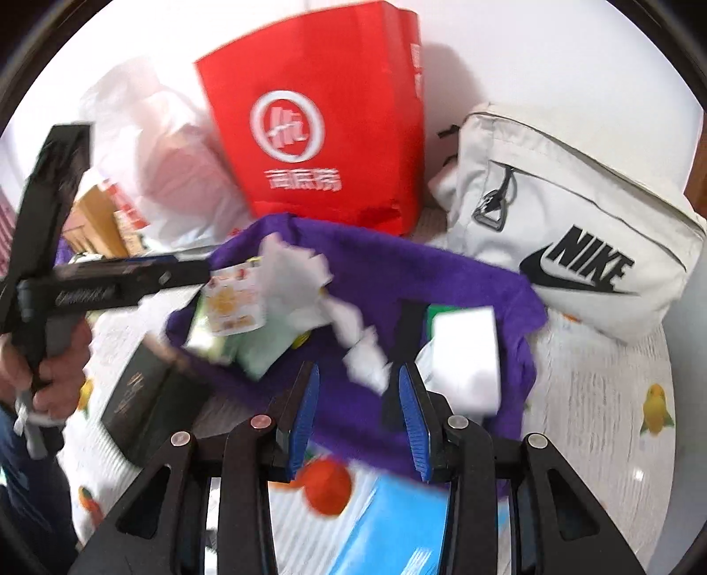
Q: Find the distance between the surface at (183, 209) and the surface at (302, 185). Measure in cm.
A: The distance is about 18cm.
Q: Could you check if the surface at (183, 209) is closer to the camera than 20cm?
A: no
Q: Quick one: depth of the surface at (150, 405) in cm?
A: I'd say 17cm.
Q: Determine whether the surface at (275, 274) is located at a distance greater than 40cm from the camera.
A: no
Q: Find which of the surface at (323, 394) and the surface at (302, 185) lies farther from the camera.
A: The surface at (302, 185) is further away.
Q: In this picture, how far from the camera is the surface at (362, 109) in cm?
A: The depth is 19cm.
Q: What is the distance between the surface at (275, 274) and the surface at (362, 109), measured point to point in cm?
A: Somewhere around 16cm.
